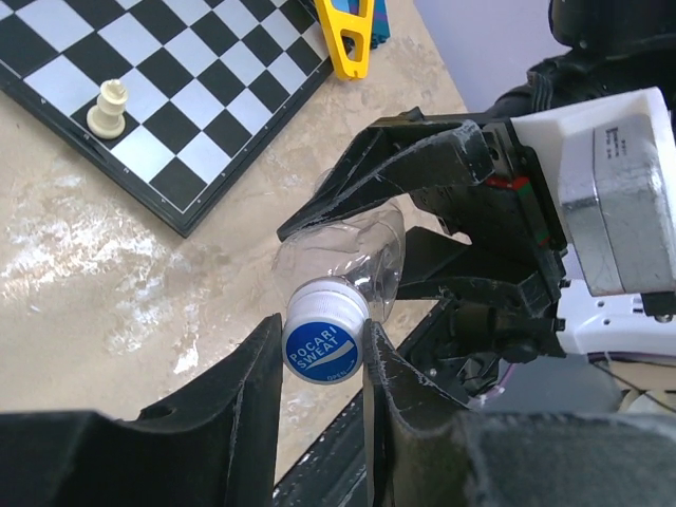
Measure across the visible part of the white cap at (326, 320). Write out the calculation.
True span: about 3.8 cm
Edges: (316, 382), (333, 278)
Apparent span = sqrt((333 - 316)^2 + (382 - 278)^2) = 105 px
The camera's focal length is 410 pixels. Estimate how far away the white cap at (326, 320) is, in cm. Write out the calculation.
Distance = focal length * true span / apparent span = 410 * 3.8 / 105 = 14.8 cm
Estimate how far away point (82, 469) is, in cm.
3.5
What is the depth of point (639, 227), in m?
0.11
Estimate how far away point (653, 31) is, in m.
0.17
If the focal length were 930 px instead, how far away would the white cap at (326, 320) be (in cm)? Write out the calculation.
Distance = focal length * true span / apparent span = 930 * 3.8 / 105 = 33.7 cm
